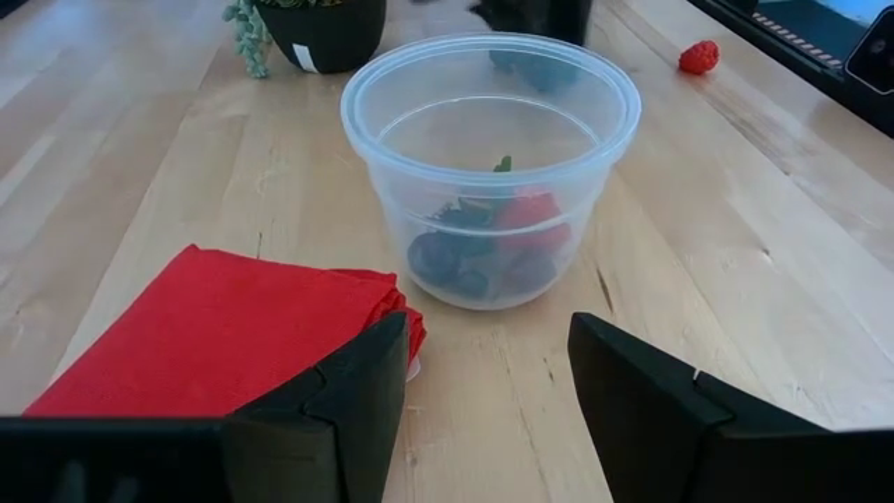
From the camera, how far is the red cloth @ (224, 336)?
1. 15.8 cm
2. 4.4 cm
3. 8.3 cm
1

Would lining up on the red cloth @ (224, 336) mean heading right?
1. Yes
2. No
2

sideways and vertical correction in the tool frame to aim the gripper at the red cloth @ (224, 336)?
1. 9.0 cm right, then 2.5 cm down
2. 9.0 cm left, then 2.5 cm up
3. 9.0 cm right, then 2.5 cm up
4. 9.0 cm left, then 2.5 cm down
4

